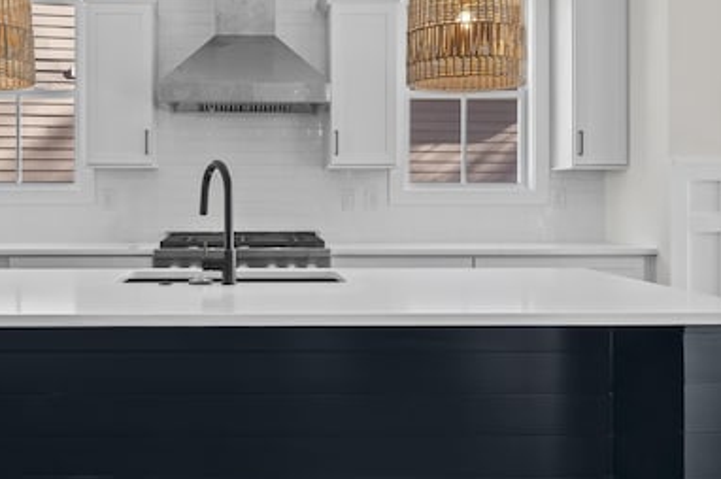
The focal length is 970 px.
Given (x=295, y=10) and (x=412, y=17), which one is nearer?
(x=412, y=17)

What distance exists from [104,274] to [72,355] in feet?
1.73

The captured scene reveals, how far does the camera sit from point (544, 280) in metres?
3.19

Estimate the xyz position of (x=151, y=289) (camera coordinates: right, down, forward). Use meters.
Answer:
(-0.60, 0.14, 2.74)

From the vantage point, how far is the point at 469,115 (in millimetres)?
6149

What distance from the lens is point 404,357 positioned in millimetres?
2825

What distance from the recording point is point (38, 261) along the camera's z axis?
5002mm

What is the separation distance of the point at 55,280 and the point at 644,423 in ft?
5.89

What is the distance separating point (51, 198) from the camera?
18.8 ft

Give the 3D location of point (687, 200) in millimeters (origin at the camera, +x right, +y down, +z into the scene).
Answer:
(1712, -207, 5275)

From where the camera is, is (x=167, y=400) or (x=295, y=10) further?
(x=295, y=10)

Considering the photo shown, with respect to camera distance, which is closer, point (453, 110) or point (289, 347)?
point (289, 347)

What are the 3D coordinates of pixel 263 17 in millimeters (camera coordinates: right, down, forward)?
(-557, -1275, 5485)

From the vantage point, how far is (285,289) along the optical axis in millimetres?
2814

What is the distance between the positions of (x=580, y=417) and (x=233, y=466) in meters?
1.02

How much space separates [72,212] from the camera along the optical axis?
18.9 ft

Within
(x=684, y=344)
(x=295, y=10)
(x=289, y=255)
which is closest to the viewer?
(x=684, y=344)

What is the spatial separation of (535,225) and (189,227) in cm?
212

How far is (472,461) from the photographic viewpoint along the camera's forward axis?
2859 mm

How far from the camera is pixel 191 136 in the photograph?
18.9ft

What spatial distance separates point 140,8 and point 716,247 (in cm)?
339

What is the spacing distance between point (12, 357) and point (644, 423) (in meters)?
1.76

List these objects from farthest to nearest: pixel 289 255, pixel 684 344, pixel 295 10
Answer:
pixel 295 10 → pixel 289 255 → pixel 684 344
